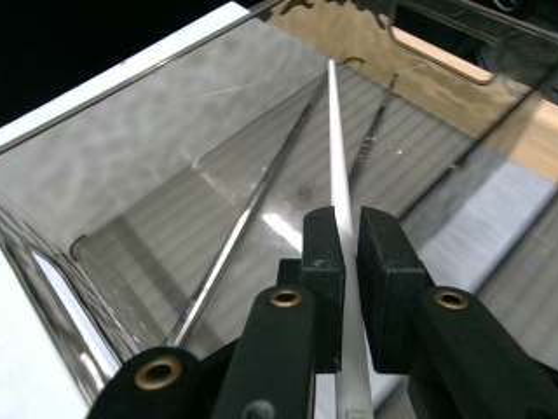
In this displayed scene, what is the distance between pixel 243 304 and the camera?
0.206m

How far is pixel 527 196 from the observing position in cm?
22.1

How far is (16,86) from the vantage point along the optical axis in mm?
380

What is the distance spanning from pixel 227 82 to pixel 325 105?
76 mm

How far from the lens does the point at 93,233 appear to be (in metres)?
0.242

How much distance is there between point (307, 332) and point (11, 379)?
0.211m

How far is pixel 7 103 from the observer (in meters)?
0.378

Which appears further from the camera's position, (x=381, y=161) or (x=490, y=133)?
(x=381, y=161)

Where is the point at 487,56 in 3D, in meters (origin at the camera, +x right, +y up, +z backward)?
(0.127, 0.093, -0.221)

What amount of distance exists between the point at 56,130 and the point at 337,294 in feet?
0.575

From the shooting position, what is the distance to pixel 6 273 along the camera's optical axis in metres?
0.237

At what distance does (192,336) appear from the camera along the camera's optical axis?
0.660 ft

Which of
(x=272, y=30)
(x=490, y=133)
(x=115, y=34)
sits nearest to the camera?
(x=490, y=133)

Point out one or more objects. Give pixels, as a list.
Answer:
- thin white chopstick (332,123)

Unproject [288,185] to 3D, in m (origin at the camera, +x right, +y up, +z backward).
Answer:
(0.007, 0.015, -0.245)

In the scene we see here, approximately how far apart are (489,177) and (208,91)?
18.4 cm

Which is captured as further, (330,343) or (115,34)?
(115,34)

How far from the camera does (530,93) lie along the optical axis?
0.542ft
